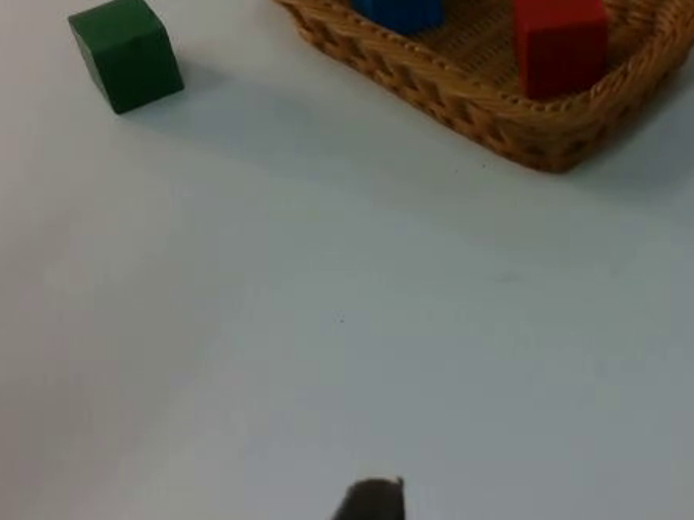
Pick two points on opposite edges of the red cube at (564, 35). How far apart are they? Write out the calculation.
True size ≈ 5.4 cm
Opposite edges: (516, 44), (608, 28)
Size in pixels = √((608 − 516)² + (44 − 28)²) = 93 px
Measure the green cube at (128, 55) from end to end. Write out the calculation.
True size ≈ 6.6 cm
Opposite edges: (108, 3), (147, 102)
Size in pixels = √((147 − 108)² + (102 − 3)²) = 106 px
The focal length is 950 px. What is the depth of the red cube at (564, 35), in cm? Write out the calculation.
Depth = focal length × true size / size in pixels = 950 × 5.4 / 93 = 55.2 cm
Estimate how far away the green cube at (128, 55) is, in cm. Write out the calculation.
Depth = focal length × true size / size in pixels = 950 × 6.6 / 106 = 59.2 cm
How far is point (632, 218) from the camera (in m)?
0.535
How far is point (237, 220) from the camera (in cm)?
55.3
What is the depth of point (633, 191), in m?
0.549
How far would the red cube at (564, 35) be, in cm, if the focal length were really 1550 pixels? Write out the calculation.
Depth = focal length × true size / size in pixels = 1550 × 5.4 / 93 = 90.0 cm
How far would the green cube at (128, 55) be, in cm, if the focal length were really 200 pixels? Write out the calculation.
Depth = focal length × true size / size in pixels = 200 × 6.6 / 106 = 12.5 cm
